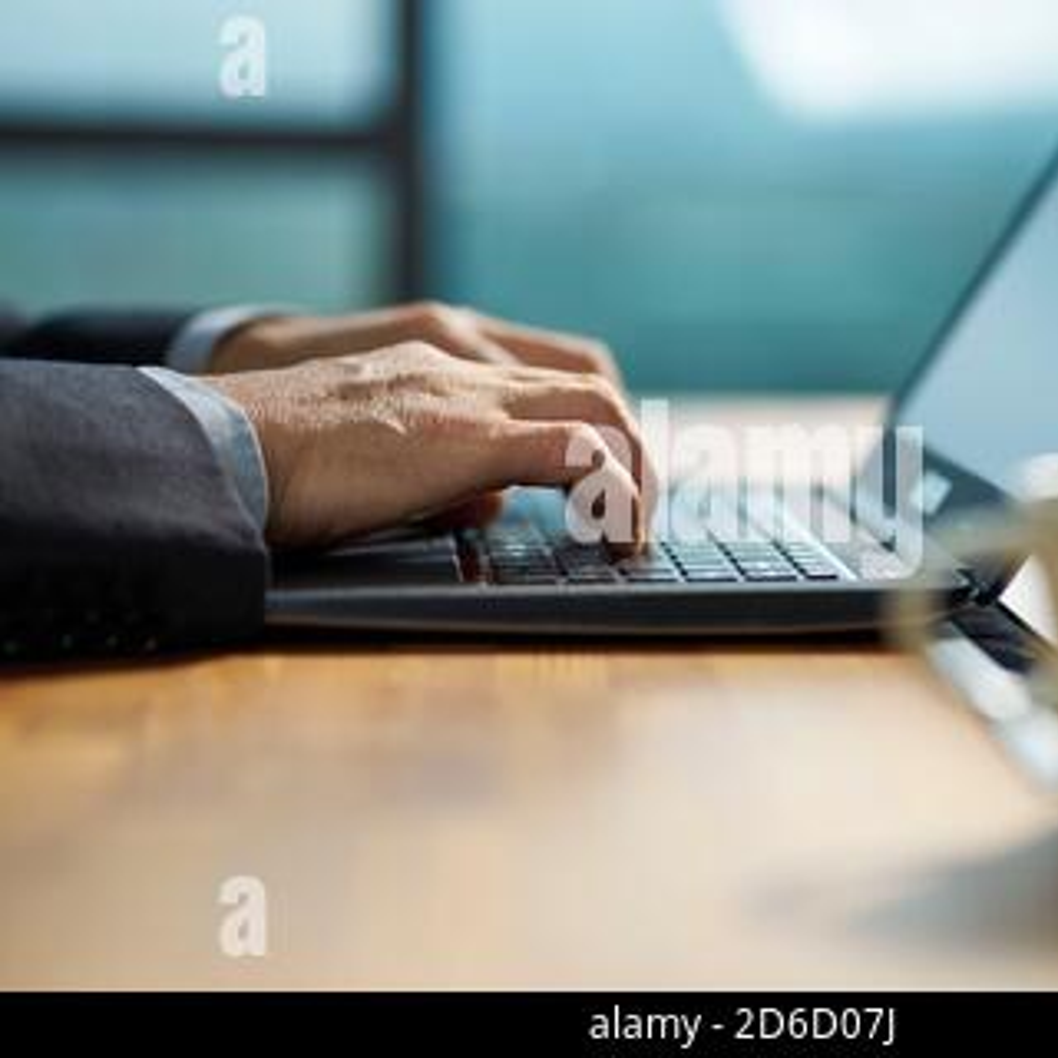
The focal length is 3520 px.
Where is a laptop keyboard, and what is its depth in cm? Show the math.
Position in the image: (656, 567)
Endpoints: (461, 550), (844, 573)
Apparent span = √((844 - 461)² + (573 - 550)²) = 384 px
Physical span ≈ 12.2 cm
Depth = focal length × physical span / apparent span = 3520 × 12.2 / 384 = 111.8 cm
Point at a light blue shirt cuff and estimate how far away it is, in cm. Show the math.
Position in the image: (223, 438)
Endpoints: (163, 368), (266, 524)
Apparent span = √((266 - 163)² + (524 - 368)²) = 187 px
Physical span ≈ 5.6 cm
Depth = focal length × physical span / apparent span = 3520 × 5.6 / 187 = 105.4 cm
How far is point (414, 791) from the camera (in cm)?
90.2
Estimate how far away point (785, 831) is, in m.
0.881
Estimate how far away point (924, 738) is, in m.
0.961
